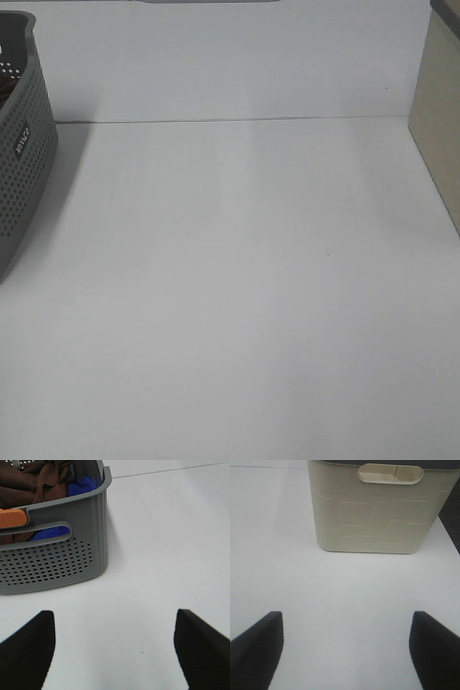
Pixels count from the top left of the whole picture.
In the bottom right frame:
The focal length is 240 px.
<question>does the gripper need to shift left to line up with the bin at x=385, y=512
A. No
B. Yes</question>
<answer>A. No</answer>
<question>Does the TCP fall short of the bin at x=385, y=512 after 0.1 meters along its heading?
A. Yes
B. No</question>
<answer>A. Yes</answer>
